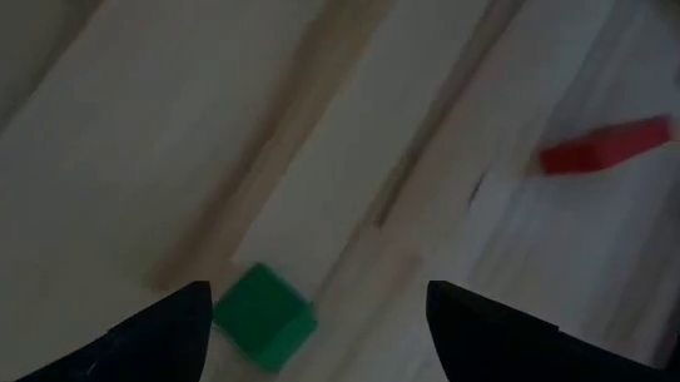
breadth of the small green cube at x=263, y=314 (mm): 39
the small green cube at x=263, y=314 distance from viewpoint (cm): 17
